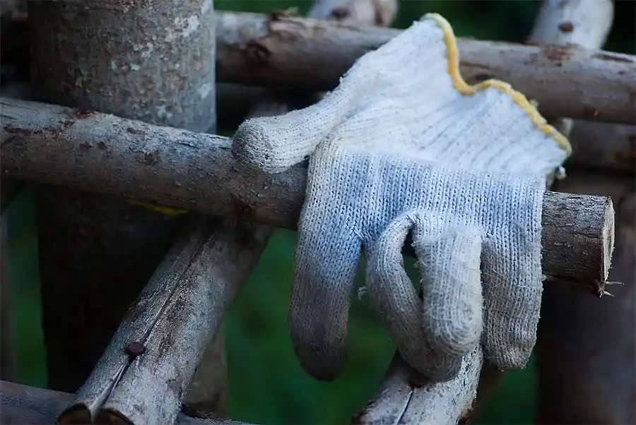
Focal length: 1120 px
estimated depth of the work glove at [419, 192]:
58 cm.
